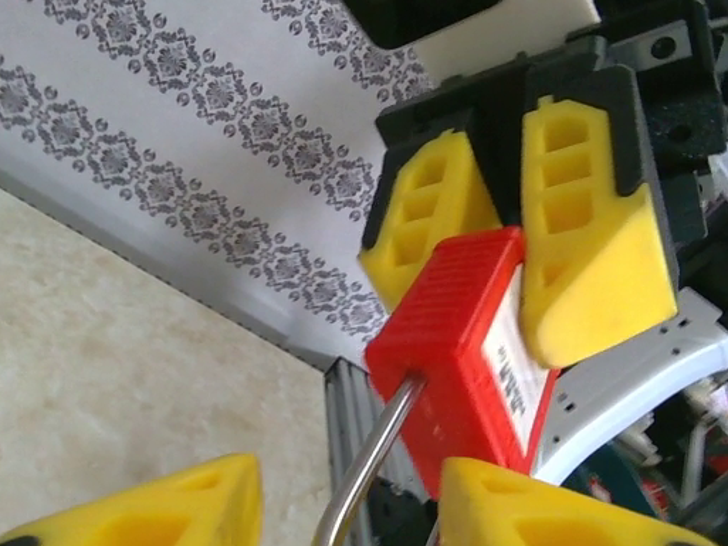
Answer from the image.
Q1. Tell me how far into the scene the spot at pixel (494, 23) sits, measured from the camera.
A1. 16.4 centimetres.

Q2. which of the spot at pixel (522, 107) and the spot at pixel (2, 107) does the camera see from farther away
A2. The spot at pixel (2, 107).

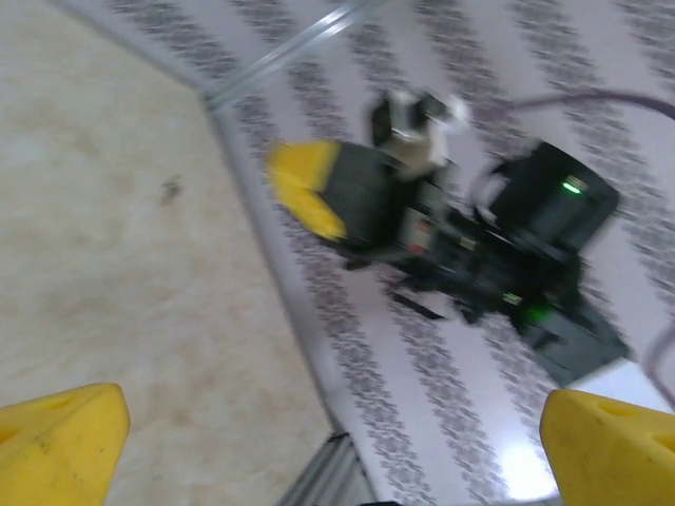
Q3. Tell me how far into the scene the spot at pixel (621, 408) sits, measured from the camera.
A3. 8.1 centimetres.

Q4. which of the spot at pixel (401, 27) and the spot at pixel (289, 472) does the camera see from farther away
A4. The spot at pixel (401, 27).

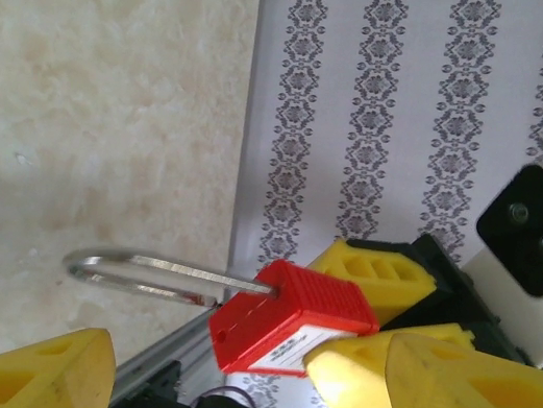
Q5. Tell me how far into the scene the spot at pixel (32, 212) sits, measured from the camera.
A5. 30.1 centimetres.

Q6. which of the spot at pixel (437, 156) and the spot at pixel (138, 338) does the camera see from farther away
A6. The spot at pixel (437, 156).

